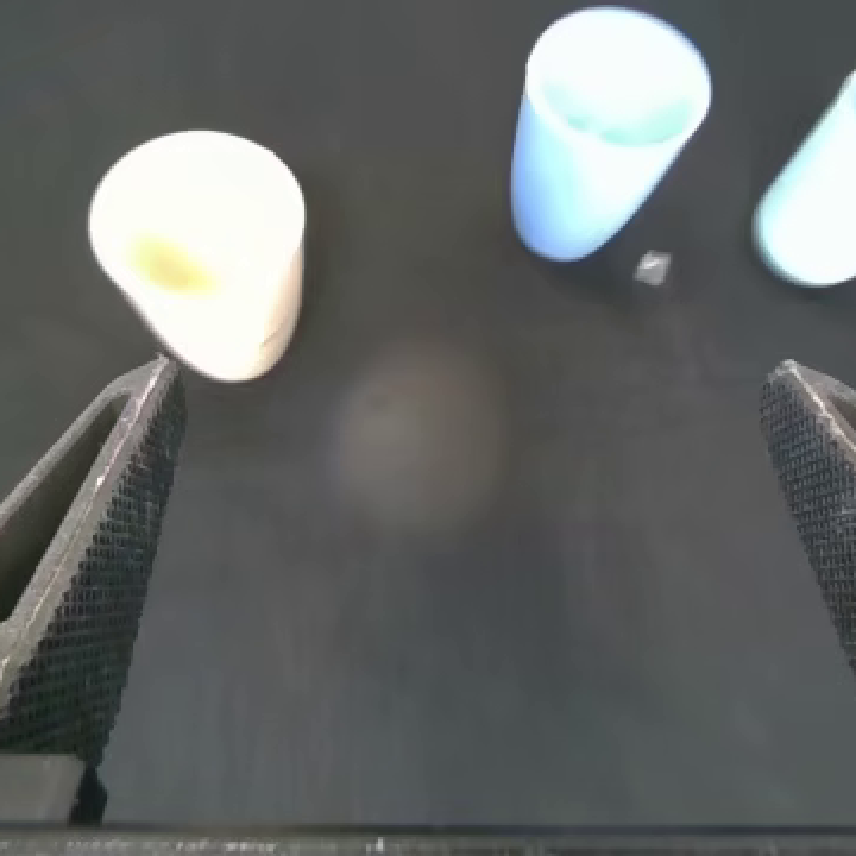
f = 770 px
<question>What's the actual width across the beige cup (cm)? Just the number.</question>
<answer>7.7</answer>
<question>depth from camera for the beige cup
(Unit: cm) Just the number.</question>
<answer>34.9</answer>
